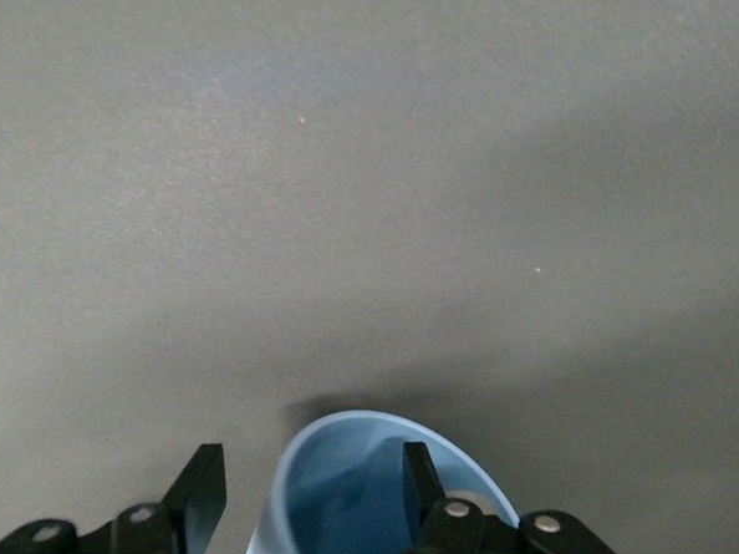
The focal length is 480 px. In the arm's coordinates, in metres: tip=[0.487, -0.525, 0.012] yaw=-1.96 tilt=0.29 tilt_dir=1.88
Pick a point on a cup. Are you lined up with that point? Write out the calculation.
Cup: pixel (353, 511)
Going straight down, the gripper lands at: (314, 486)
Error right in the image ≈ 0.012 m
Error up in the image ≈ -0.014 m
Image right, in the arm's axes = (cos(yaw), sin(yaw)) = (cos(-1.96), sin(-1.96)) = (-0.379, -0.925)
Image up, in the arm's axes = (-sin(yaw), cos(yaw)) = (0.925, -0.379)
Move = error right · image right + error up · image up = 0.012 · (-0.379, -0.925) + (-0.014) · (0.925, -0.379) = (-0.017, -0.006) m
Goal = tip + move = (0.487, -0.525) + (-0.017, -0.006) = (0.470, -0.531) m
Distance to move = √((-0.017)² + (-0.006)²) = 0.018 m
Lined up (within 0.02 m)? 0.018 < 0.02, so yes
